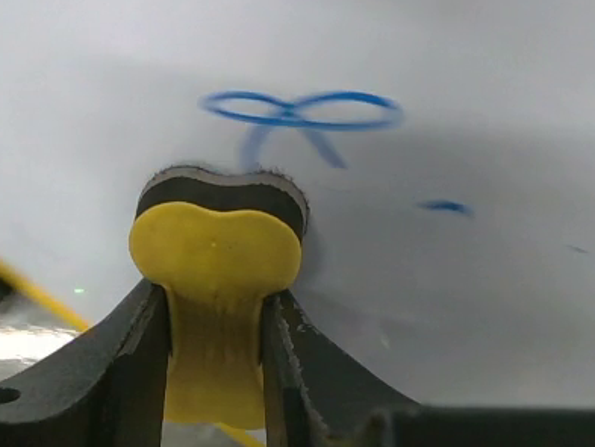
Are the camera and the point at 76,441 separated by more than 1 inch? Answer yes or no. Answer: Yes
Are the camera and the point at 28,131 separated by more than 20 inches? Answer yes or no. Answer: No
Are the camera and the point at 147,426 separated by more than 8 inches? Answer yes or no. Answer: No
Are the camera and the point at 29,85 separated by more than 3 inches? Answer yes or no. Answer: Yes
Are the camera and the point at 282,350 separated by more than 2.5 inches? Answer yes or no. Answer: Yes
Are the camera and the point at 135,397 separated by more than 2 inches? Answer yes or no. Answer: Yes
